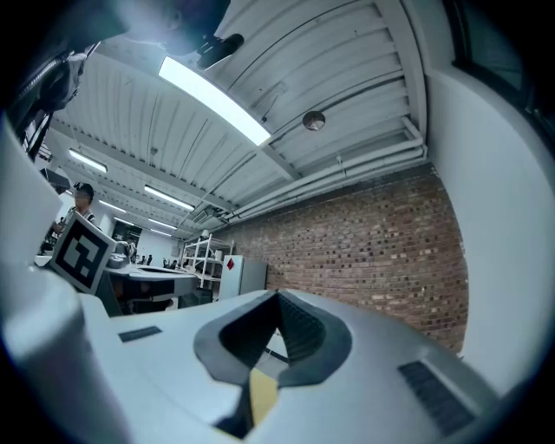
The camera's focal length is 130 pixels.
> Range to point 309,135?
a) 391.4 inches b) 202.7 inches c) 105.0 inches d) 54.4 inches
d
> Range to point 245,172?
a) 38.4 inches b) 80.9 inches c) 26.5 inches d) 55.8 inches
b
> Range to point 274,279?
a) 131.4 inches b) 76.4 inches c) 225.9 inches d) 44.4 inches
b
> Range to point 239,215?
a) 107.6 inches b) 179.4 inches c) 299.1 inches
a
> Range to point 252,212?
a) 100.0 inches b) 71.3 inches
a
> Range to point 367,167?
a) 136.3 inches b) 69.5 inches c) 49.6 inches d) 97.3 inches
c
